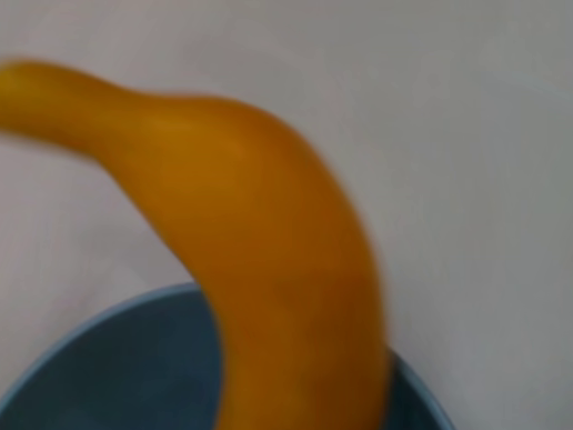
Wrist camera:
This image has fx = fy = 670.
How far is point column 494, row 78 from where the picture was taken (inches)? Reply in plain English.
I'd say 11.3 in.
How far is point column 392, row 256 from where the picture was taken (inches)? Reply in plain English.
I'd say 10.6 in.
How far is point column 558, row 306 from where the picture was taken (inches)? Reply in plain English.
I'd say 9.8 in.
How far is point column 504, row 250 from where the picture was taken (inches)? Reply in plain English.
I'd say 10.2 in.
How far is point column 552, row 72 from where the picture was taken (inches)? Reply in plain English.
I'd say 11.0 in.
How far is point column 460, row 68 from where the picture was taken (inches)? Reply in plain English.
I'd say 11.5 in.
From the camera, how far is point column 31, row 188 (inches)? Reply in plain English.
The camera is 13.0 in from point column 31, row 188.
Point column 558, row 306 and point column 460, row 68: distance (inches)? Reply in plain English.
roughly 4.3 in
